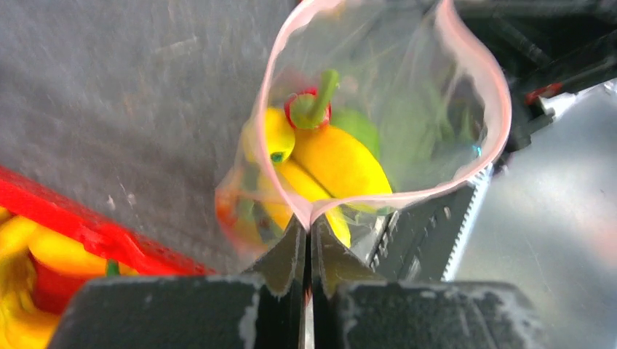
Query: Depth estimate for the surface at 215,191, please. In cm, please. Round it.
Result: Approximately 43 cm
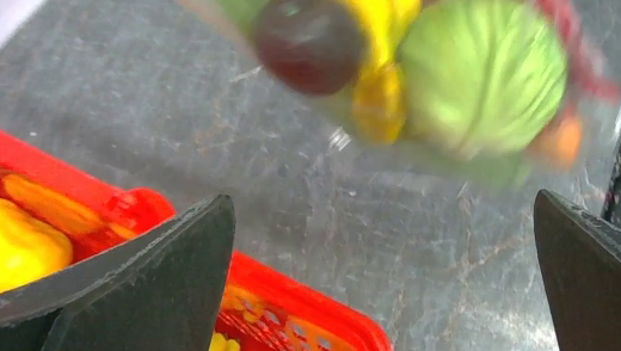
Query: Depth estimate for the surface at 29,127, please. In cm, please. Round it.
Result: Approximately 61 cm
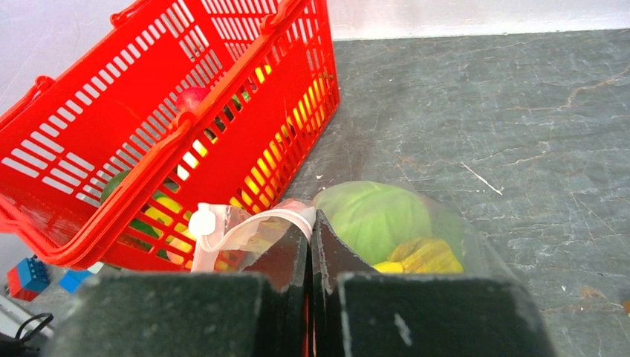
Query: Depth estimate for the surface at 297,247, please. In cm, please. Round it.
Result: Approximately 10 cm
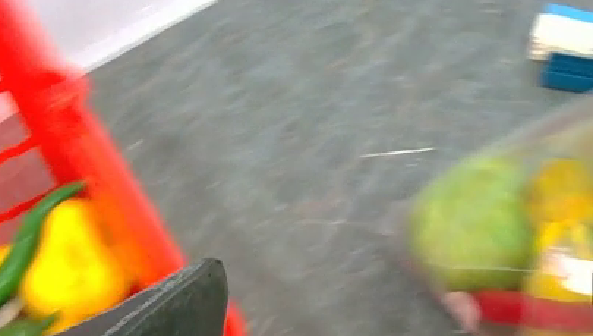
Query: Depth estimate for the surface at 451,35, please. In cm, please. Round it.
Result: Approximately 69 cm
